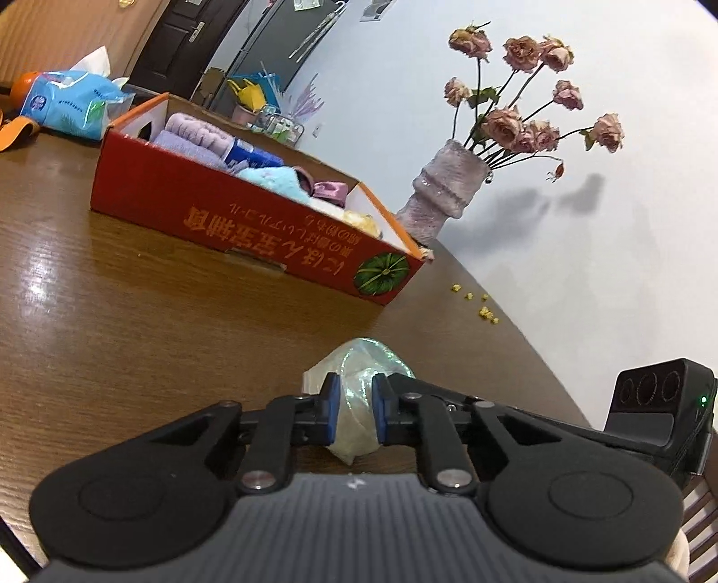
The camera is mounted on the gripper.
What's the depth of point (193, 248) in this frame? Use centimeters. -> 25.3 centimeters.
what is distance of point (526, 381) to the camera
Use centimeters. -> 48.1 centimeters.
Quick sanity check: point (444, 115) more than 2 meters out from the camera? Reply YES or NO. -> NO.
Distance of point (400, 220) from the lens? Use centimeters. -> 74.9 centimeters.
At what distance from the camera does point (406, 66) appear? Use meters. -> 1.300 meters.
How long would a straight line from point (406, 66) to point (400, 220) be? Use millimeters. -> 1085 millimeters.
